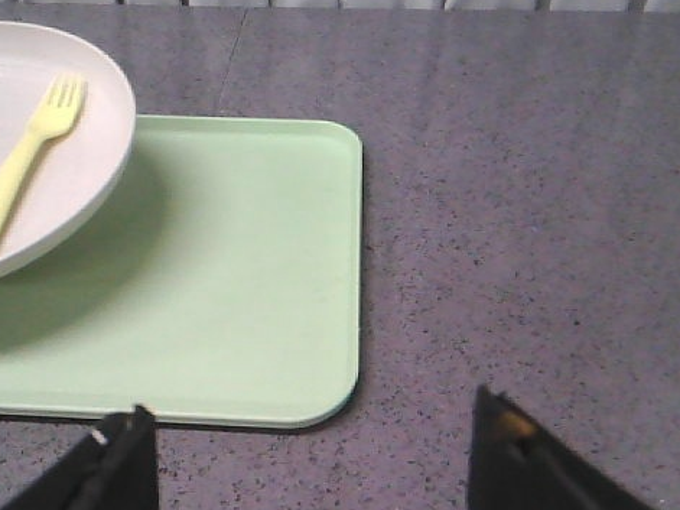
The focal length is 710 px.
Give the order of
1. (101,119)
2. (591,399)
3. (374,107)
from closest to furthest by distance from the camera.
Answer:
(591,399) → (101,119) → (374,107)

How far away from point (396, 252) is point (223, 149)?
0.157 m

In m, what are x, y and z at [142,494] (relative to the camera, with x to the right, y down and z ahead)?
(-0.029, 0.036, 0.104)

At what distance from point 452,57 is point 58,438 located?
0.458m

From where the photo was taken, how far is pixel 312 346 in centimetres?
37.6

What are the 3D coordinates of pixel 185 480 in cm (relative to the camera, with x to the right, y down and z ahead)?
(-7.0, 10.2, 31.9)

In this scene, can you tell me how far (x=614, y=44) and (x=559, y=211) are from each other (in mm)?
258

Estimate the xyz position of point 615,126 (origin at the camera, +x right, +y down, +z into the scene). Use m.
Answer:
(0.205, -0.096, 0.550)

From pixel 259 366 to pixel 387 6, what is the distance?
1.543 ft

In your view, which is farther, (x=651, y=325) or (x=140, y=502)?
(x=651, y=325)

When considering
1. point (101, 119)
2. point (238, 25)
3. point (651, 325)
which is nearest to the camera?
point (651, 325)

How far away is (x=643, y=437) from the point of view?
0.346 metres

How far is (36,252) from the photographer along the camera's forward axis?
13.77 inches

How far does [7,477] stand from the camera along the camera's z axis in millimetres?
317

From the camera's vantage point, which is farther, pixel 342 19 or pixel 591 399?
pixel 342 19

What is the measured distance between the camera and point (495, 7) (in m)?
0.709

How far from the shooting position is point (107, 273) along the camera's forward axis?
0.410 metres

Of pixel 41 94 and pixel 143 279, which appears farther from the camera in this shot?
pixel 41 94

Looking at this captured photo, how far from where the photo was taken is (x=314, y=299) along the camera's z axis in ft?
1.318

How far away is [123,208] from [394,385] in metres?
0.215

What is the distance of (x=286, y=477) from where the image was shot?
1.056 ft

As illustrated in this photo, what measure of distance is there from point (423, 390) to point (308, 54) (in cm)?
37.2

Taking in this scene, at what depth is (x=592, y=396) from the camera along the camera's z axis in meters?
0.362
